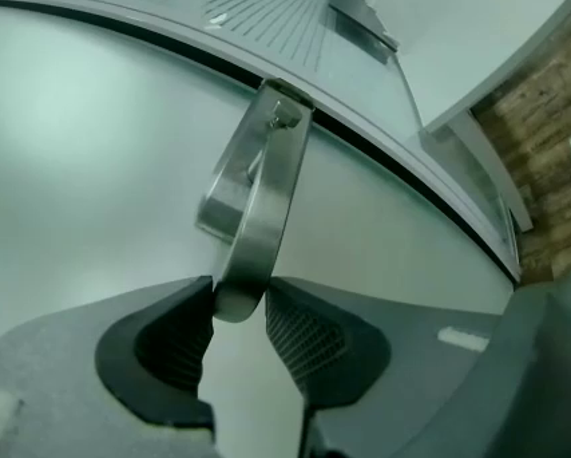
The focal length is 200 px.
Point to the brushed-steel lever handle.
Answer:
(257, 194)

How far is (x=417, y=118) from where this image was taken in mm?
355

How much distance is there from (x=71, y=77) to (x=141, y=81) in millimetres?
83

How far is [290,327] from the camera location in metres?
0.092

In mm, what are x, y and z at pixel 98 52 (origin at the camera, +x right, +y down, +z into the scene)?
(-212, -200, 110)

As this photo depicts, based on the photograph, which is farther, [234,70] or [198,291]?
[234,70]

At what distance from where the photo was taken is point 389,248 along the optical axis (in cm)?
25.4

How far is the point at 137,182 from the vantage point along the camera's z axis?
126 millimetres

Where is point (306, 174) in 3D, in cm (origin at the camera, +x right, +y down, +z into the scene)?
(2.4, -5.7, 21.3)

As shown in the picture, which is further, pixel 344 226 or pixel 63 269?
pixel 344 226

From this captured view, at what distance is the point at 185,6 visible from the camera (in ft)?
0.567

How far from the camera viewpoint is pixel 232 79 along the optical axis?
19.3cm

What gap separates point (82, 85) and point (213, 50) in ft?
0.510

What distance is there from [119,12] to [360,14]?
0.670m

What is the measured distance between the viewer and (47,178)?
0.279ft

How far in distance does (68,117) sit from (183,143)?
0.118 meters

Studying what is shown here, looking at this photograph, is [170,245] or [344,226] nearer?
[170,245]

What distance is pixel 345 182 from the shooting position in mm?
239
